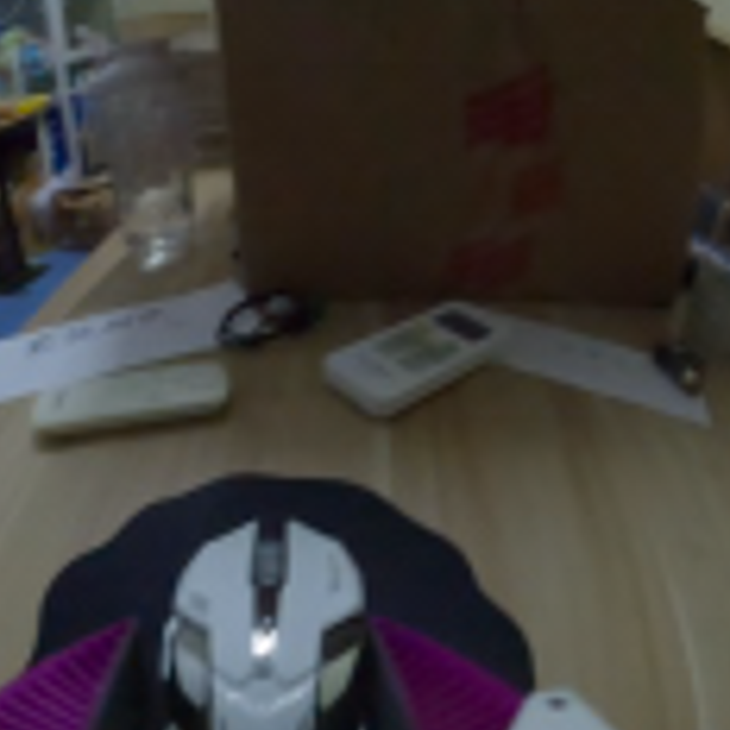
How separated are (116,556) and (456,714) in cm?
17.7

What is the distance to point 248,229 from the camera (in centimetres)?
39.3

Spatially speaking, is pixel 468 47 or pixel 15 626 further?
pixel 468 47

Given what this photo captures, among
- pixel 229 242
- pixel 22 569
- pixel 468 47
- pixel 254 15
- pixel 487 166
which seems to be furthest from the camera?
pixel 229 242

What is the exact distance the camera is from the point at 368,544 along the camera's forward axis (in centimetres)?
23.8

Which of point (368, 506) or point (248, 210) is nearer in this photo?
point (368, 506)

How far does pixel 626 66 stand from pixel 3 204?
2.50m

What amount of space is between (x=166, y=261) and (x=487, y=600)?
42.8 cm

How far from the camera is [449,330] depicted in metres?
0.37

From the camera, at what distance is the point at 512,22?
32.2 centimetres

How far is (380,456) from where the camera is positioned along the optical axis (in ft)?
0.95

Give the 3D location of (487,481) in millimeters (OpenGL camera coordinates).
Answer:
(66, -58, -279)

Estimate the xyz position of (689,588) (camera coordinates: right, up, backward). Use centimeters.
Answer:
(17.1, -10.2, -22.2)

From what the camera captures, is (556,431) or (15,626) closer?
(15,626)

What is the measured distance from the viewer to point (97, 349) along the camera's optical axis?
368 millimetres

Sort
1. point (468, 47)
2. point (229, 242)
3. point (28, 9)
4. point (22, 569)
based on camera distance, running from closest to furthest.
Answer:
point (22, 569) → point (468, 47) → point (229, 242) → point (28, 9)

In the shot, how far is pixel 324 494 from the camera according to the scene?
262mm

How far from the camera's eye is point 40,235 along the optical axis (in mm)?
2299

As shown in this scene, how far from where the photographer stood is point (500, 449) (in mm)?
301

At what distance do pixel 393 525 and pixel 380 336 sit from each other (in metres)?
0.14

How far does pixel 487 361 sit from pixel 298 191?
0.18 m

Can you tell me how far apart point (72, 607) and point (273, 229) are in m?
0.29

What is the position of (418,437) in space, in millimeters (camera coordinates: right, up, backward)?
(31, -39, -305)
